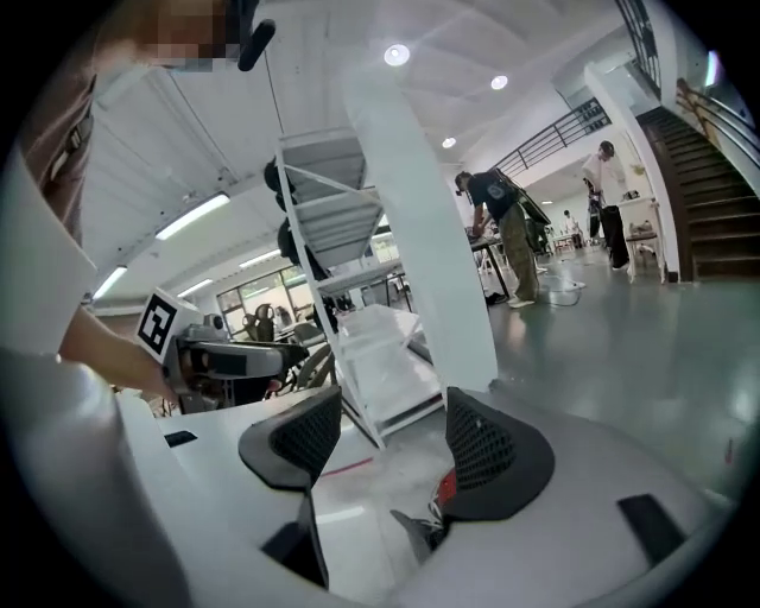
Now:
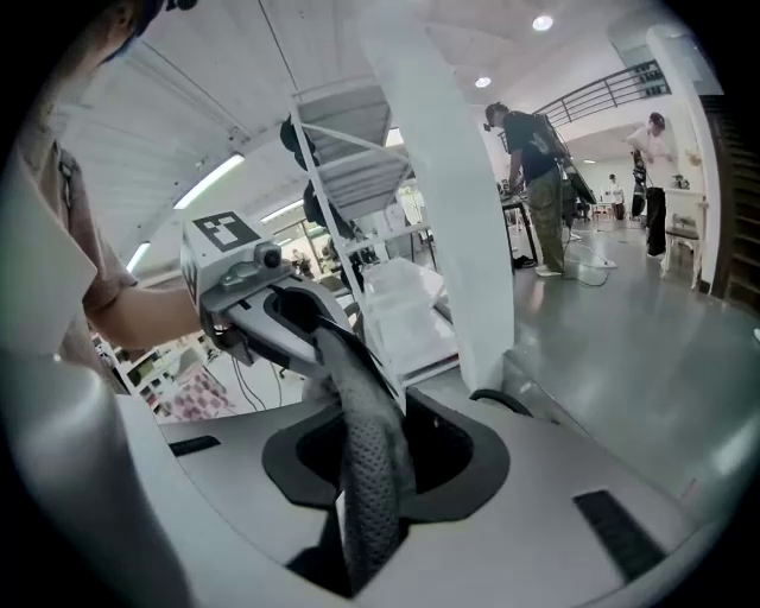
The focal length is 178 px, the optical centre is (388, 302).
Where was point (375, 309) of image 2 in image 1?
[348, 350]
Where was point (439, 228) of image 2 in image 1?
[410, 261]
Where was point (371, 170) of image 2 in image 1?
[346, 214]
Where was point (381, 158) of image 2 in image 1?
[356, 202]
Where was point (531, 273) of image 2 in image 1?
[504, 308]
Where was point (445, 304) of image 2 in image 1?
[423, 344]
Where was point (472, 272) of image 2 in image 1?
[445, 301]
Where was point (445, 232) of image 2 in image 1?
[418, 268]
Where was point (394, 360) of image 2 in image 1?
[371, 406]
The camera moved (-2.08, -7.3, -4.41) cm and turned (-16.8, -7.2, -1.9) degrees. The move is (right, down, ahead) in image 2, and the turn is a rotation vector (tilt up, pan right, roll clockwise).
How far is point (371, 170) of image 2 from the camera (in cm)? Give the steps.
In image 1: (346, 214)
Lens distortion: too large to triangulate
Depth ≈ 91.8 cm
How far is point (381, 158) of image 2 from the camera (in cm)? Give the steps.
In image 1: (356, 202)
Lens distortion: too large to triangulate
Depth ≈ 79.3 cm
